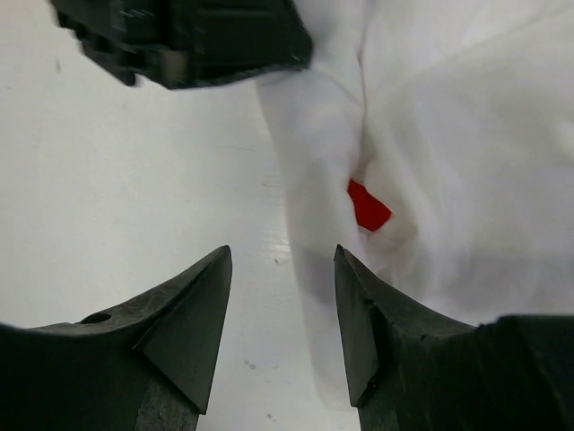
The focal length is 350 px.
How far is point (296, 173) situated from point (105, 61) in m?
0.116

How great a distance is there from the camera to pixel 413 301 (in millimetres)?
92

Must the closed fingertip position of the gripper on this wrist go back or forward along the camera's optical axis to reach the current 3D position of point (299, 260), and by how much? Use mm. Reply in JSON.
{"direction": "forward", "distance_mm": 76}

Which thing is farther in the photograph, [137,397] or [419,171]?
[419,171]

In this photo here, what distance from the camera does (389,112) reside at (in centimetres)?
18.7

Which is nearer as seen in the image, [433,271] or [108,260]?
[433,271]

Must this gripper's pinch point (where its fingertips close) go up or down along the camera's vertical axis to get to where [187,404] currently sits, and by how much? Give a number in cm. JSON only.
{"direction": "down", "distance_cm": 3.2}

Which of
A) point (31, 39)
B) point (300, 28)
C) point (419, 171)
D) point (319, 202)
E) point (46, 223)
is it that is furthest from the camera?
point (46, 223)

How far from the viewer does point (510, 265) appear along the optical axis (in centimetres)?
17.6

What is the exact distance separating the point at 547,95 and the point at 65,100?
333 millimetres

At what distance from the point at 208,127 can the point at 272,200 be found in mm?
67

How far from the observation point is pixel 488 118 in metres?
0.170

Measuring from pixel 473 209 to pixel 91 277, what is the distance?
0.310 meters

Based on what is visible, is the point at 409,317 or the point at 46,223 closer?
the point at 409,317

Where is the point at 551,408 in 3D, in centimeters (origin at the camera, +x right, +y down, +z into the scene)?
(2.1, 1.6, 2.9)

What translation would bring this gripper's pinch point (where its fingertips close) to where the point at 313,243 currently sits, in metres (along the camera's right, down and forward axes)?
(0.017, 0.000, 0.064)

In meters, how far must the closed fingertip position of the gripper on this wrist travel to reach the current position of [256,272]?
0.098

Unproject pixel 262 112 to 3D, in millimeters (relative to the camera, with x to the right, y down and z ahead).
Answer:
(-20, -63, 221)

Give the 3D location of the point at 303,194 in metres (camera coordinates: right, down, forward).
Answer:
(0.005, -0.011, 0.210)

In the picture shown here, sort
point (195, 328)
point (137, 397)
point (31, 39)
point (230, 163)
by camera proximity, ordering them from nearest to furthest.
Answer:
point (137, 397)
point (195, 328)
point (230, 163)
point (31, 39)

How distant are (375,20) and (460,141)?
77mm

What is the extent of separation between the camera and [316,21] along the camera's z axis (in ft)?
0.631

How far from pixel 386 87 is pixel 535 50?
6.8 centimetres

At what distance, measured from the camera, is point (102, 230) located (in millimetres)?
297

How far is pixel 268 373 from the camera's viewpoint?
0.252 meters

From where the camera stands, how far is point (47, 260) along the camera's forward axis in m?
0.335

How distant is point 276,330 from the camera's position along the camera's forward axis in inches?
9.59
